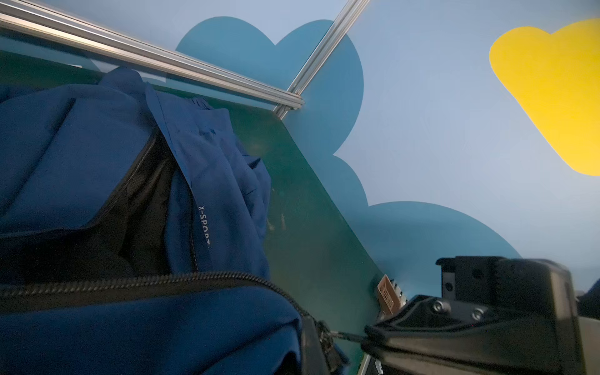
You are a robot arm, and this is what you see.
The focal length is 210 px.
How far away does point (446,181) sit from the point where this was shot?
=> 0.548 m
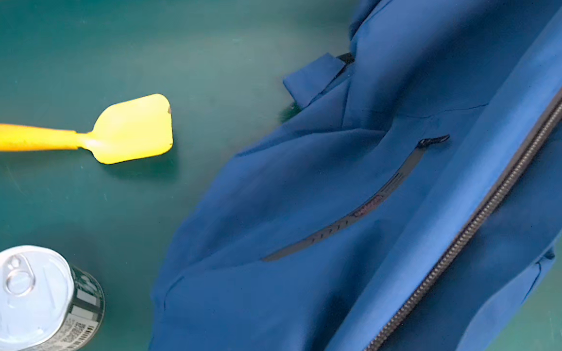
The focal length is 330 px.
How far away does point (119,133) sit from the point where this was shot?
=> 0.350 m
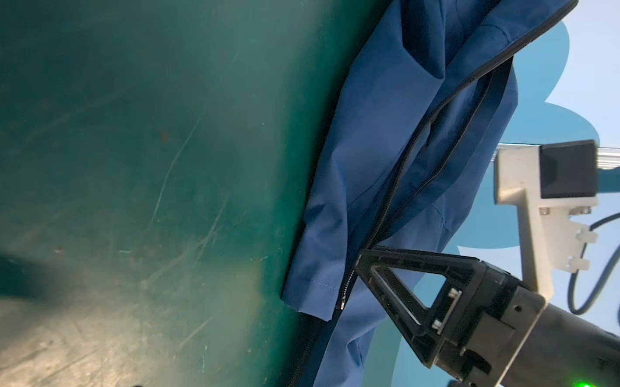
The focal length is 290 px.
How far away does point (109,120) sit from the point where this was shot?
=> 0.103 m
